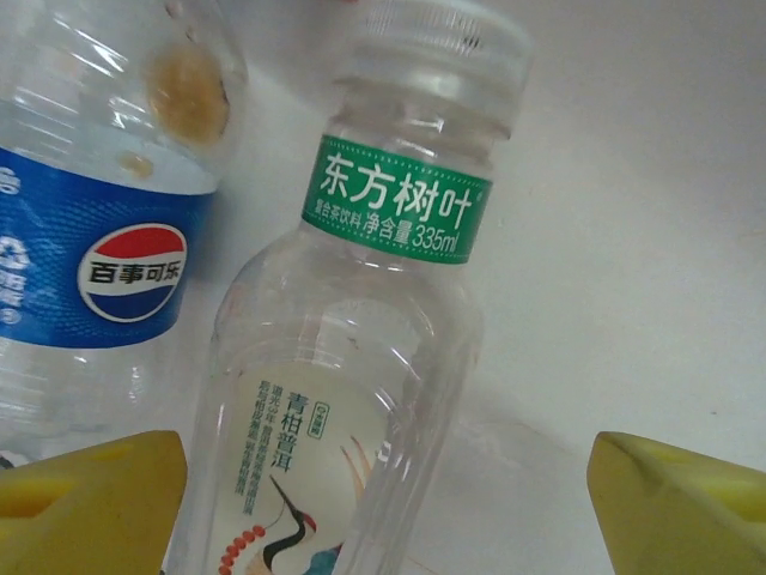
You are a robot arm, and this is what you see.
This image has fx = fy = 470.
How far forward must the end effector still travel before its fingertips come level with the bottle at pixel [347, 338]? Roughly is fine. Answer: 1 centimetre
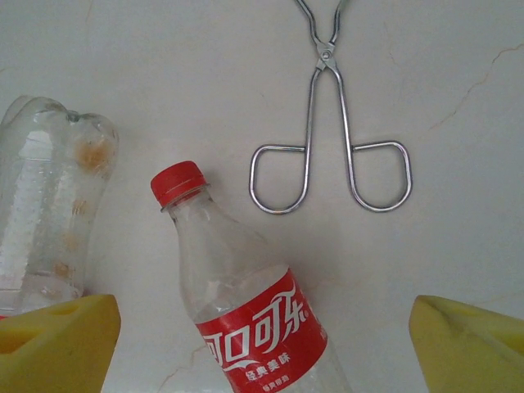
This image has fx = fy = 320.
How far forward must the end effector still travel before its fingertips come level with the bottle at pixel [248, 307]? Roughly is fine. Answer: 5 centimetres
